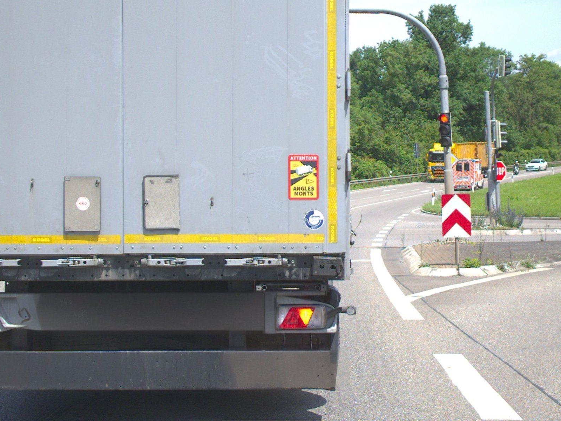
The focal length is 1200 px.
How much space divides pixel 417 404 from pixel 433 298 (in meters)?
8.26

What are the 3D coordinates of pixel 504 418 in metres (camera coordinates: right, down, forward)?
(1.48, 1.36, 7.95)

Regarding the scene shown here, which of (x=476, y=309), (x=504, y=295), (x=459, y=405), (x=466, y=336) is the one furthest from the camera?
(x=504, y=295)

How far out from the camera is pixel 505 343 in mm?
12002

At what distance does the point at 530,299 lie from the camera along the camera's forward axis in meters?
16.4

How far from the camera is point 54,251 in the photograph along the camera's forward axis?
668 centimetres

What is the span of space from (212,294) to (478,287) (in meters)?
8.11

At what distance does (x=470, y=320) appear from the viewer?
13.8 m

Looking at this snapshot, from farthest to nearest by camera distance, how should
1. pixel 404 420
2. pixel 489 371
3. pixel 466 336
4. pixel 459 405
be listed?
pixel 466 336 > pixel 489 371 > pixel 459 405 > pixel 404 420

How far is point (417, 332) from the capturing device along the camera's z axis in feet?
41.8

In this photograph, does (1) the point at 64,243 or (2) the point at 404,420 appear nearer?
(1) the point at 64,243

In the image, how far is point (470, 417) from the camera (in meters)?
8.06

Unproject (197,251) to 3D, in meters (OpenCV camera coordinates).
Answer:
(-0.46, 0.22, 6.63)

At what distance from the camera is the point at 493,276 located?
66.9 ft

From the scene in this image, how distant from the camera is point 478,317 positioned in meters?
14.2

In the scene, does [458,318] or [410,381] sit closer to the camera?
[410,381]

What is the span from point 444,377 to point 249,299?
5.95ft

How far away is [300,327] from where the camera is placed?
6.80 meters

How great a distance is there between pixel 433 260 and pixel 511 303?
6771 millimetres

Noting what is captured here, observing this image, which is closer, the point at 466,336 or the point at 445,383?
the point at 445,383

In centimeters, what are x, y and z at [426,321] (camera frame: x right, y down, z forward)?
(168, 127, 1387)

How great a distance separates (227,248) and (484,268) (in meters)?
14.3

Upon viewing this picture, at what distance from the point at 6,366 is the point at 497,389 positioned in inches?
151
